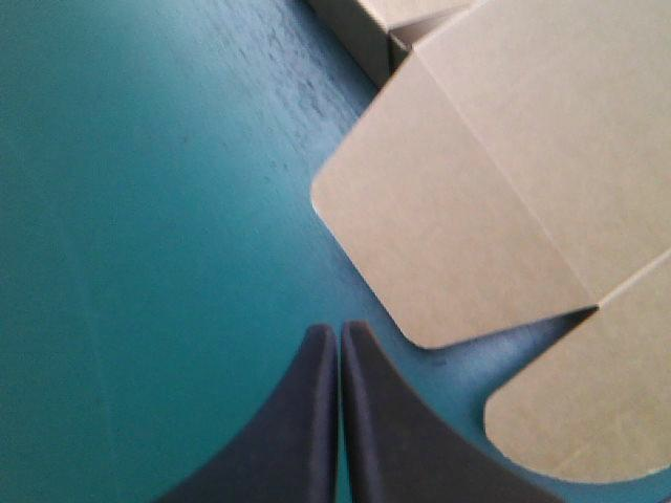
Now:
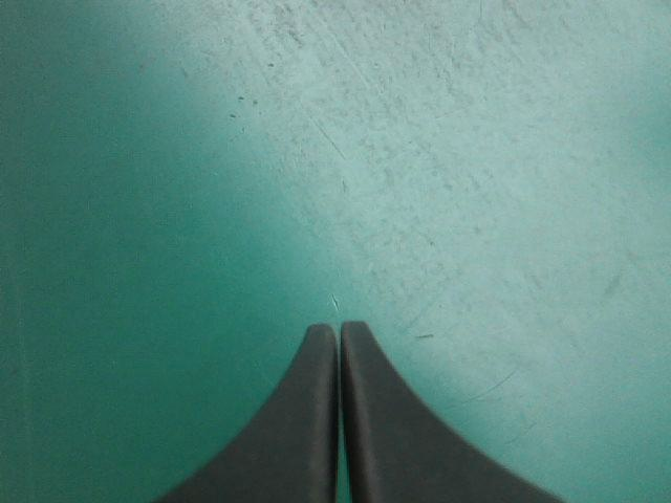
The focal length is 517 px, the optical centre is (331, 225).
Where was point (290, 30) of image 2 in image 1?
[313, 104]
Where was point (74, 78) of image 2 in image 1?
[129, 150]
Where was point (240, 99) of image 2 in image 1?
[272, 164]
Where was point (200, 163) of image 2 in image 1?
[243, 222]
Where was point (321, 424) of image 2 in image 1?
on the gripper
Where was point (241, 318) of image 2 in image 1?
[286, 353]
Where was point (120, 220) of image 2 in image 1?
[178, 273]
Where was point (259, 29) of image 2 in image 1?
[285, 103]
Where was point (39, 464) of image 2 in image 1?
[127, 481]
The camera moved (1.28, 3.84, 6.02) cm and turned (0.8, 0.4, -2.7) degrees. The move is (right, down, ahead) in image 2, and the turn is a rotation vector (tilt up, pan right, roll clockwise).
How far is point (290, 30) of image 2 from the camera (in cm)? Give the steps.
Match in image 1: (313, 104)
Lens distortion: small
Corrected for the turn = (313, 104) rotated by (-0.8, -0.4, 2.7) degrees = (315, 111)
Disparity in y = 111 − 30 = 81 px
Pixels from centre = 111 − 225 = -114 px
Depth = (focal length × move down − pixels from centre × move ahead) ÷ disparity = (517 × 3.84 − (-114) × 6.02) ÷ 81 = (1985.28 − (-686.28)) ÷ 81 = 2671.56 ÷ 81 = 33.0 cm
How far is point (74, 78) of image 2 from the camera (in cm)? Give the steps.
Match in image 1: (129, 150)
Lens distortion: small
Corrected for the turn = (129, 150) rotated by (-0.8, -0.4, 2.7) degrees = (129, 148)
Disparity in y = 148 − 78 = 70 px
Pixels from centre = 148 − 225 = -77 px
Depth = (focal length × move down − pixels from centre × move ahead) ÷ disparity = (517 × 3.84 − (-77) × 6.02) ÷ 70 = (1985.28 − (-463.54)) ÷ 70 = 2448.82 ÷ 70 = 35.0 cm
